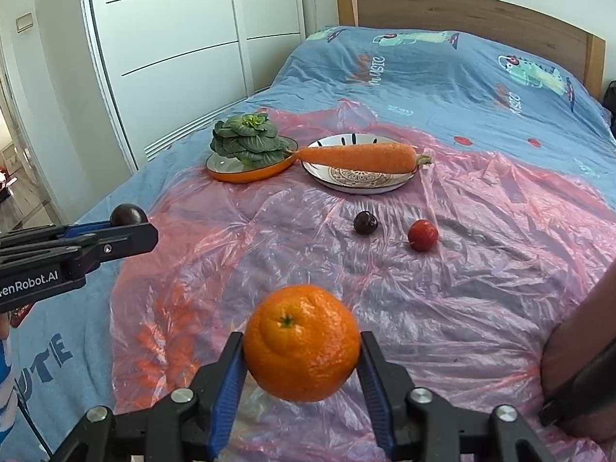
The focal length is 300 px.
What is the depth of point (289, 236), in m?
0.357
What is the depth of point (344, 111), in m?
0.562
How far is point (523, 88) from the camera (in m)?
0.726
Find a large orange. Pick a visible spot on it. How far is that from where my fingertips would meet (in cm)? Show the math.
Where the fingertips would meet: pixel (302, 343), depth ~ 12.9 cm
Large orange: pixel (303, 341), depth ~ 9.4 cm
Ahead = object depth - fingertip depth = 9.4 - 12.9 = -3.5 cm
Right of the fingertips ~ 0.0 cm
Down from the fingertips ~ -1.1 cm
Distance = sqrt(ahead**2 + right**2 + down**2) = sqrt((-3.5)**2 + 0.0**2 + (-1.1)**2) = 3.7 cm
